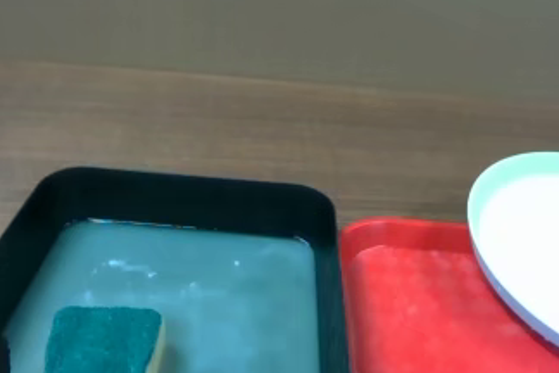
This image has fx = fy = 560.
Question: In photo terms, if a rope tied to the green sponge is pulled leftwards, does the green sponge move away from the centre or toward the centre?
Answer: away from the centre

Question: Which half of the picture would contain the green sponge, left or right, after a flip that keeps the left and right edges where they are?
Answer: left

